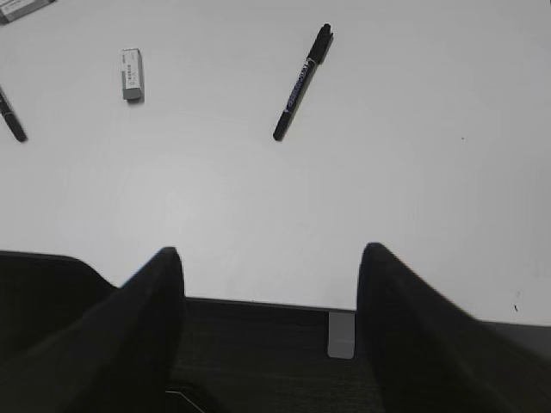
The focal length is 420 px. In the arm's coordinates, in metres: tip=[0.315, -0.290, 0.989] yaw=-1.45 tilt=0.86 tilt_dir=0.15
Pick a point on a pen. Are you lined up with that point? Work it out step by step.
Pen: at (301, 82)
Where the gripper would land, going straight down: (278, 374)
Error right in the picture ≈ 0.026 m
Error up in the picture ≈ 0.223 m
Picture right, in the arm's axes = (cos(yaw), sin(yaw)) = (cos(-1.45), sin(-1.45)) = (0.121, -0.993)
Picture up, in the arm's axes = (-sin(yaw), cos(yaw)) = (0.993, 0.121)
Move = error right × picture right + error up × picture up = 0.026 × (0.121, -0.993) + 0.223 × (0.993, 0.121) = (0.225, 0.001) m
Goal = tip + move = (0.315, -0.290) + (0.225, 0.001) = (0.540, -0.289) m
Length of the move = √(0.225² + 0.001²) = 0.225 m
Lined up (within 0.02 m)? 0.225 ≥ 0.02, so no
